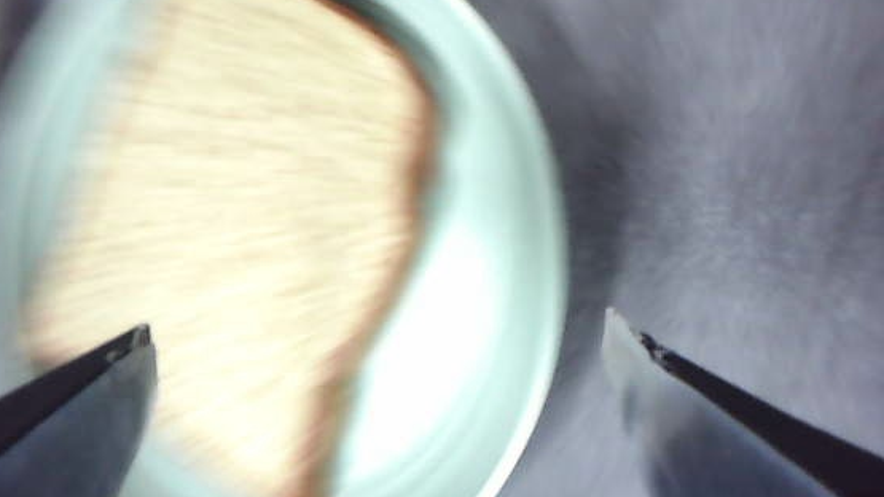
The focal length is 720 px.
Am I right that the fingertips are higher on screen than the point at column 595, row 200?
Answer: Nope.
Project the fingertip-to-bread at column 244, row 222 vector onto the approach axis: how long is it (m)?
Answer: 0.083
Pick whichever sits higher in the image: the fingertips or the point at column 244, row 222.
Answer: The point at column 244, row 222.
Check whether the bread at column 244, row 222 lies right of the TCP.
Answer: Nope.
